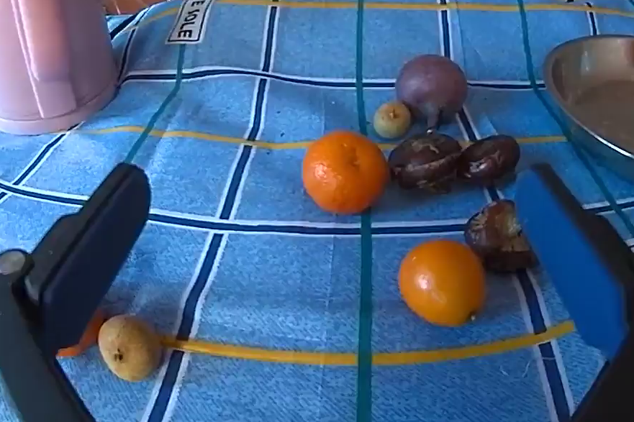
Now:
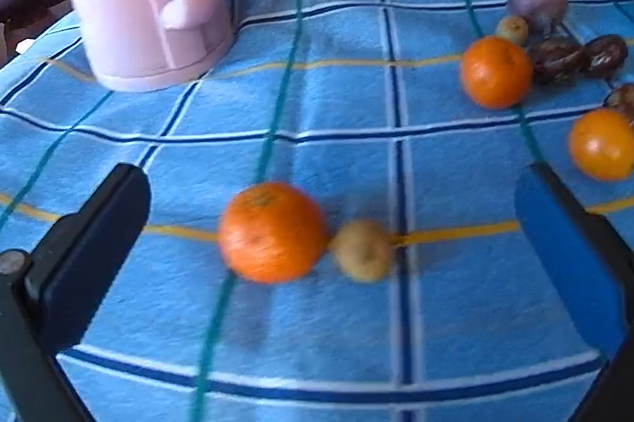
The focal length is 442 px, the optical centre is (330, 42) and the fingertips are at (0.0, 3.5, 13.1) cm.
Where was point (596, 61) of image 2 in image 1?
[476, 167]
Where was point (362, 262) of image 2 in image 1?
[113, 357]
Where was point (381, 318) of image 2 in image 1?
[131, 418]
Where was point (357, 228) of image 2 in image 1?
[119, 321]
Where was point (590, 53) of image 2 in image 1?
[469, 158]
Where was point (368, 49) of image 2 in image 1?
[232, 123]
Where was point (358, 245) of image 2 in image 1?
[115, 342]
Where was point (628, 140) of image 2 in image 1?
[470, 281]
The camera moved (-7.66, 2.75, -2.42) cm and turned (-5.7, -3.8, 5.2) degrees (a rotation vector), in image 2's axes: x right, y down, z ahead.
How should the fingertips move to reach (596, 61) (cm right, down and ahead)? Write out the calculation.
Match in image 1: (476, 167)
Lens distortion: too large to triangulate
Depth by eye ≈ 26.2 cm
Right of the camera ≈ 18.2 cm
Down from the camera ≈ 1.3 cm
From the fingertips = (right, down, depth) − fingertips = (18.2, 1.3, 26.2) − (0.0, 3.5, 13.1) = (18.2, -2.2, 13.1) cm
Would the fingertips close on that exact spot? no
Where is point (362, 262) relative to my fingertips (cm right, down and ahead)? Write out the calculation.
Match in image 1: (113, 357)
Lens distortion: too large to triangulate
Depth by eye ≈ 16.6 cm
Right of the camera ≈ 1.3 cm
Down from the camera ≈ 9.1 cm
From the fingertips = (right, down, depth) − fingertips = (1.3, 9.1, 16.6) − (0.0, 3.5, 13.1) = (1.3, 5.6, 3.5) cm
Would the fingertips close on that exact spot? no
